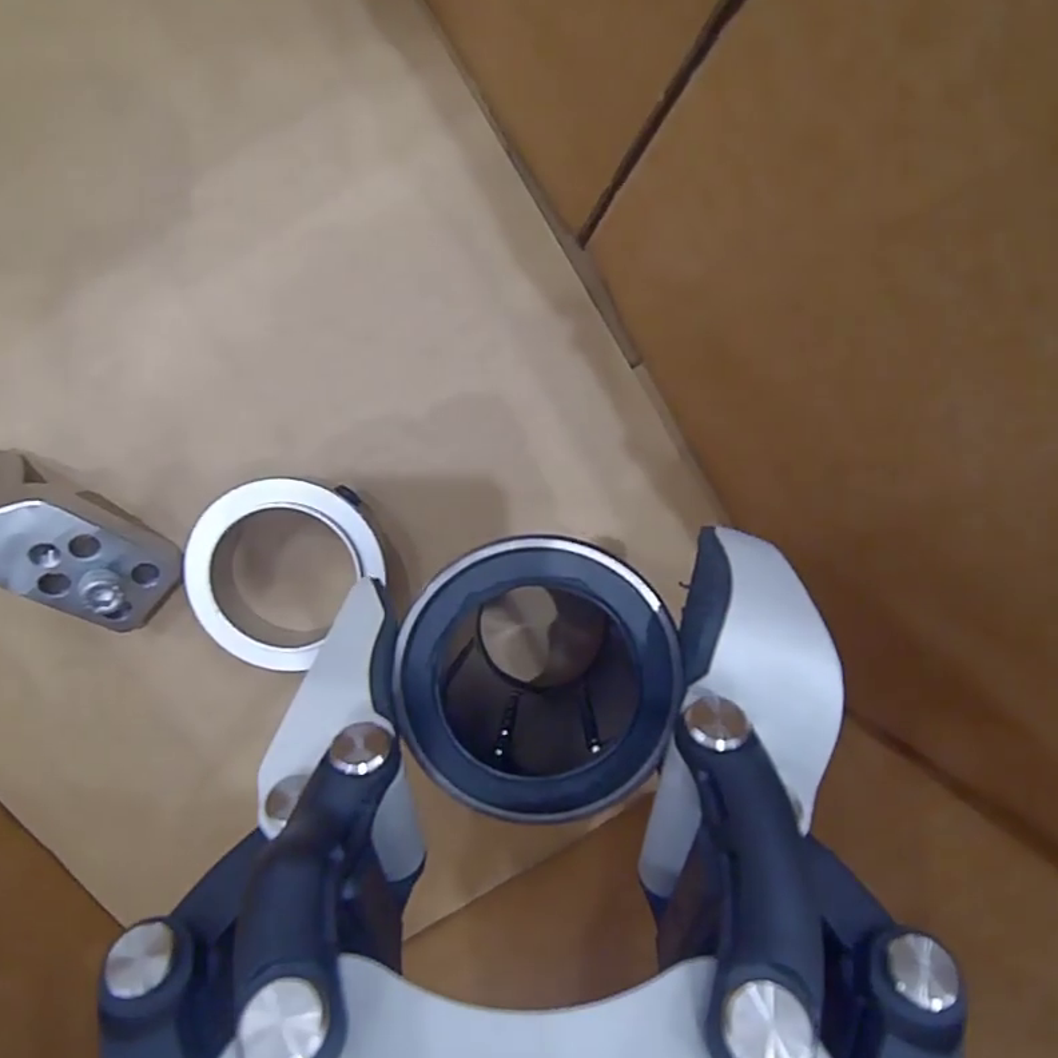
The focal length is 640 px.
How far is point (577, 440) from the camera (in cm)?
17.2
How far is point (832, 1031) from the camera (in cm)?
6.8
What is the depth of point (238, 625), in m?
0.163
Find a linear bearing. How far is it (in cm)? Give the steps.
Pixel: (537, 712)
Edge pixels: (493, 815), (578, 541)
Size in pixels = √((578 − 493)² + (815 − 541)²) = 287 px
Physical size ≈ 4.9 cm
Depth = focal length × physical size / size in pixels = 640 × 4.9 / 287 = 10.9 cm
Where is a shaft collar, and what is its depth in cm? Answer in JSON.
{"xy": [210, 579], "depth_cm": 15.9}
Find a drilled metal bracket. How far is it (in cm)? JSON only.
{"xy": [60, 541], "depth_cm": 14.2}
